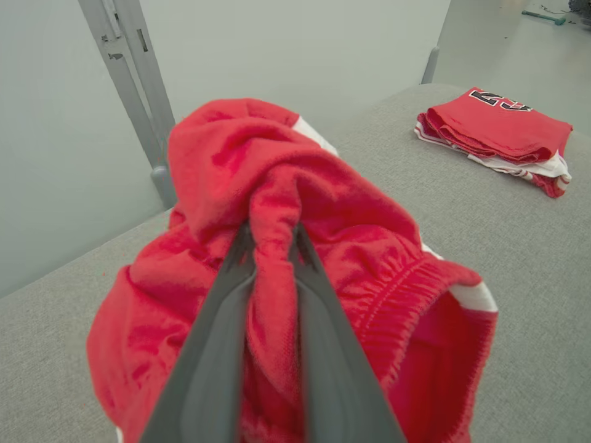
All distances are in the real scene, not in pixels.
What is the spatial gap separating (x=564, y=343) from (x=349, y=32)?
29.52 inches

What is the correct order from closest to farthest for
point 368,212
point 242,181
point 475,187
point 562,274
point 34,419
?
point 242,181 < point 368,212 < point 34,419 < point 562,274 < point 475,187

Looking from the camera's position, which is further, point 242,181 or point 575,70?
point 575,70

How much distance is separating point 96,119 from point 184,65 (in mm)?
185

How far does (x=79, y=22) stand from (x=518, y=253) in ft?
2.111

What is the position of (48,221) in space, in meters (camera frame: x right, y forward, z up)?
(-0.484, 0.534, -0.001)

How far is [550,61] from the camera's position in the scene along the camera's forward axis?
1.731 meters

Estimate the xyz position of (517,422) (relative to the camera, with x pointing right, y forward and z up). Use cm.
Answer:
(17.0, 24.2, -15.4)

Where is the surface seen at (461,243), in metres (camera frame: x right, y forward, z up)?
(0.177, 0.340, -0.024)

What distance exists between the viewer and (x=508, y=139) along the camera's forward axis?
0.428m

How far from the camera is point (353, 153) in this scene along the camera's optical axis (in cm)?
44.9

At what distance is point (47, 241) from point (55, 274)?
0.332 m

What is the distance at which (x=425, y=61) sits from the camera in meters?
1.061

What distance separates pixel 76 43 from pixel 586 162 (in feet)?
2.531

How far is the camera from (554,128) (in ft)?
1.449

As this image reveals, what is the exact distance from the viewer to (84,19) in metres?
0.392

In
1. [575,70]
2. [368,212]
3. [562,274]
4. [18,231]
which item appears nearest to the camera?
[368,212]

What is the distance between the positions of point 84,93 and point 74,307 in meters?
0.365

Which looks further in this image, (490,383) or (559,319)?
(559,319)

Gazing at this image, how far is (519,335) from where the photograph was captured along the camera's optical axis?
282 mm

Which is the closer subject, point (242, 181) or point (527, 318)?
point (242, 181)

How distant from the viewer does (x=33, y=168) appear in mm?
463

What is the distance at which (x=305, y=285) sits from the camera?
0.079 metres
